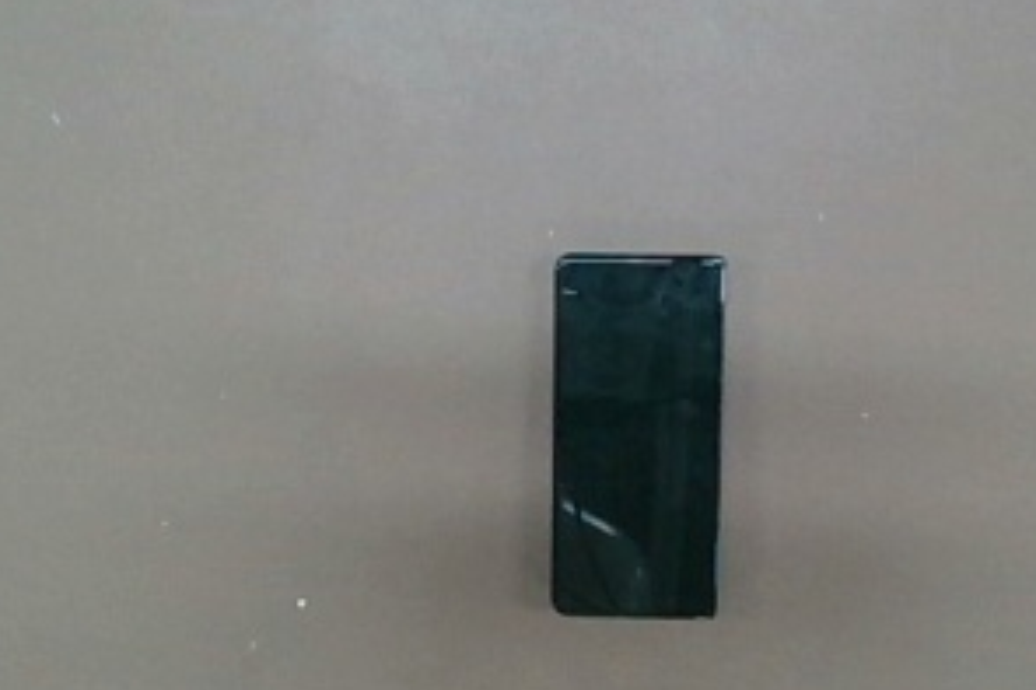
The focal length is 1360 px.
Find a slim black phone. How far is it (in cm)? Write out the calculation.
Position in the image: (635, 313)
Edges: (638, 257), (638, 614)
Size in the image = 614 - 257 = 357 px
Real size ≈ 15.5 cm
Distance from the camera = focal length * real size / size in the image = 1360 * 15.5 / 357 = 59.0 cm
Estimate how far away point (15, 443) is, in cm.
59.0
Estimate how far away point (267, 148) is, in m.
0.58
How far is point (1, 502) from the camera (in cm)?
59.3
